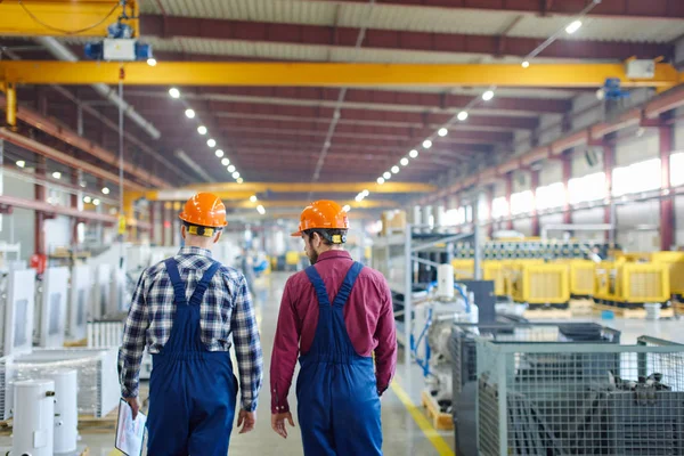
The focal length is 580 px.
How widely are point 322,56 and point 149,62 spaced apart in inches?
199

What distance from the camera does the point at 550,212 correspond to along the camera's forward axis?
21.5m

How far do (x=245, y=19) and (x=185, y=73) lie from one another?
1.75 m

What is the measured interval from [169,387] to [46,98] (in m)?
16.0

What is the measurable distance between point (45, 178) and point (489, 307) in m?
13.7

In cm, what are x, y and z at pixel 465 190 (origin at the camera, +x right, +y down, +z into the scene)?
(619, -185, 2928)

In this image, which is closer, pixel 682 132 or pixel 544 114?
pixel 682 132

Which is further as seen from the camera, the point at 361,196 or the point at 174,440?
the point at 361,196

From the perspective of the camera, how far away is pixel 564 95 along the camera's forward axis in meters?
19.0

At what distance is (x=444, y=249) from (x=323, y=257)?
699 centimetres

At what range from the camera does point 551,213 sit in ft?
70.8

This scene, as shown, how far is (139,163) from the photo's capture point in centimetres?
2511

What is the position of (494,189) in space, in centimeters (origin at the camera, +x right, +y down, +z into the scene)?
(740, -186, 2844)

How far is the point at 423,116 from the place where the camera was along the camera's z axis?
66.4 feet

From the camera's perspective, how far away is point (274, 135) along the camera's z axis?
23.3 meters

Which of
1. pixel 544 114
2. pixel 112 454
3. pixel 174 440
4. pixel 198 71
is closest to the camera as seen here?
pixel 174 440

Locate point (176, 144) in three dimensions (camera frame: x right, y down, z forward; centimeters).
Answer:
(-692, -349, 2439)

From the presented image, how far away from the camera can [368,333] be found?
2682mm

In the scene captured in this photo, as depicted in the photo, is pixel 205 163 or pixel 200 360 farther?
pixel 205 163

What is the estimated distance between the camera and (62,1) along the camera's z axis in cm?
846

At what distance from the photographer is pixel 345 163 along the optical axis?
28828 millimetres

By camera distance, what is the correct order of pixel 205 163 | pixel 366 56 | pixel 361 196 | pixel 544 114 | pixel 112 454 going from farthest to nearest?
pixel 361 196, pixel 205 163, pixel 544 114, pixel 366 56, pixel 112 454

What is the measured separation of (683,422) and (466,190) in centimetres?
2639
